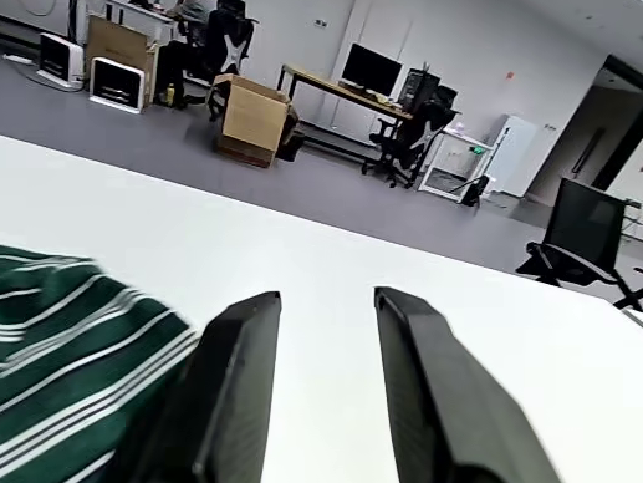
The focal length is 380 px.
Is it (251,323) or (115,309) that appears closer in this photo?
(251,323)

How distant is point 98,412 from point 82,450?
18 mm

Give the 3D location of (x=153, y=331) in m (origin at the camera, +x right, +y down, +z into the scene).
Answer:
(-0.094, 0.051, 0.215)

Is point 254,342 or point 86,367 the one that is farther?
point 86,367

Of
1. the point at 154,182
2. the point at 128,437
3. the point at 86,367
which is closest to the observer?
the point at 128,437

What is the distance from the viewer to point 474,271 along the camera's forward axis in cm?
51.5

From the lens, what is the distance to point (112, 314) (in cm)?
21.7

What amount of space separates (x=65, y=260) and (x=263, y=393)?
0.779ft

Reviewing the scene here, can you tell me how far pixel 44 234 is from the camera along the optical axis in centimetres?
27.7

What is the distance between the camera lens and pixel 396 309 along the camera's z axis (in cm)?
7.9

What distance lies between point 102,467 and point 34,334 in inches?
3.45

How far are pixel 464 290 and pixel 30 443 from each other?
42.1 cm

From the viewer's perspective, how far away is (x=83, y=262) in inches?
10.04

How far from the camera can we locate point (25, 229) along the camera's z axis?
0.276 m

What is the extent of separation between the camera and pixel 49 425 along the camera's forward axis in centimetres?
15.6

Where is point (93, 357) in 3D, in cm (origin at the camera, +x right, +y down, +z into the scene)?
(-11.3, 5.8, 19.2)

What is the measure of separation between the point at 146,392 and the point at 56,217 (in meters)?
0.187

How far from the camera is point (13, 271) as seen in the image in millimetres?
228

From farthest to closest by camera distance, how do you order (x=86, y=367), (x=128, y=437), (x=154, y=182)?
(x=154, y=182) → (x=86, y=367) → (x=128, y=437)

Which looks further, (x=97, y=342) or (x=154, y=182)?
(x=154, y=182)

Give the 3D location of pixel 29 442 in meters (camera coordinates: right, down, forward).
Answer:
(-0.113, 0.078, 0.147)

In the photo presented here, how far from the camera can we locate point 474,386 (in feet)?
0.204

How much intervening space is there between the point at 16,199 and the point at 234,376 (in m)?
0.330
